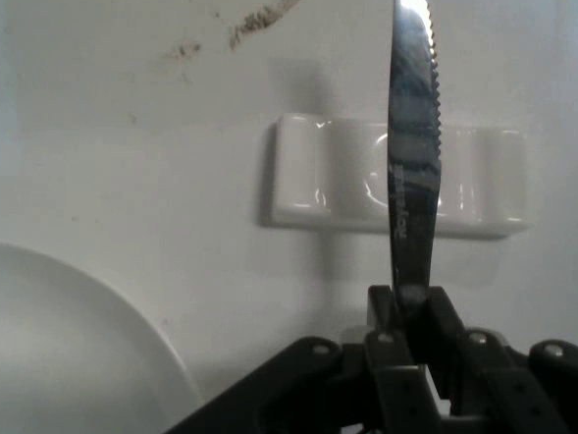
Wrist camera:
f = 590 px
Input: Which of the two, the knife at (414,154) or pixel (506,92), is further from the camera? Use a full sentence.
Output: In this photo, of the knife at (414,154) and pixel (506,92), the more distant one is pixel (506,92).
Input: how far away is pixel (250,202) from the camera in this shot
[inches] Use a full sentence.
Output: In this image, the depth of pixel (250,202) is roughly 9.8in.
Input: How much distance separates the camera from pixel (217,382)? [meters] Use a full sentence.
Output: The distance between the lens and pixel (217,382) is 0.239m.
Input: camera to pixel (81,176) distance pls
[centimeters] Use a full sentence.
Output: From the lens, pixel (81,176) is about 24.4cm away.
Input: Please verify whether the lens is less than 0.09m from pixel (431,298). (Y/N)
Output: N
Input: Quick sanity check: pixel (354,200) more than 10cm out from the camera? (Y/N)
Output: Y
